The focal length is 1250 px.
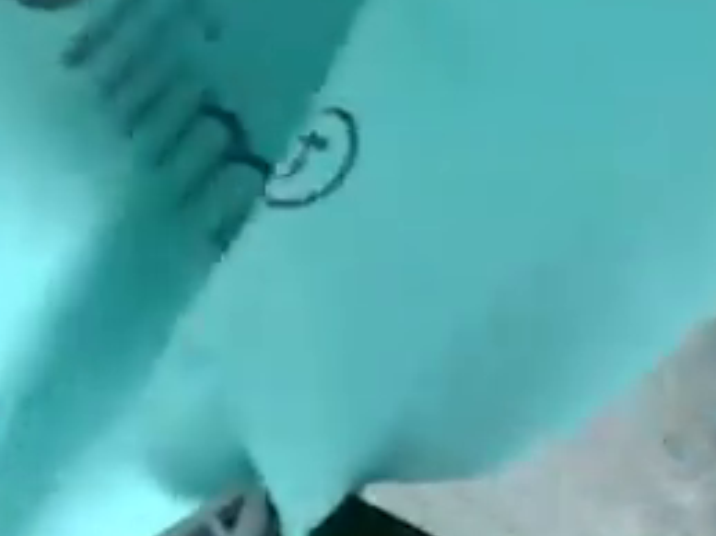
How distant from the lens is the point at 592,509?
200 millimetres

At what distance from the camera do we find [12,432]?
7.15 inches

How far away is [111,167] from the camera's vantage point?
167 mm

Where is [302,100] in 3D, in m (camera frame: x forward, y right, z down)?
(0.167, -0.007, -0.022)

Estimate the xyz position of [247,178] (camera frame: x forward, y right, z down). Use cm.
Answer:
(17.1, -1.5, -1.2)

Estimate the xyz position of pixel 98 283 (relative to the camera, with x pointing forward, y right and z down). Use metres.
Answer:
(0.172, -0.036, 0.002)

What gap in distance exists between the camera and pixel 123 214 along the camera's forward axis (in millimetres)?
169

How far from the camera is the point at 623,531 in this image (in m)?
0.202

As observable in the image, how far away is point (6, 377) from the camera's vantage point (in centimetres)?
17.8

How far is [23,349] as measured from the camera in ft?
0.576

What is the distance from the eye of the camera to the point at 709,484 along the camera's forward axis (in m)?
0.201

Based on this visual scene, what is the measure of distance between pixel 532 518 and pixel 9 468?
82 millimetres

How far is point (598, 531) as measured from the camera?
20.2cm
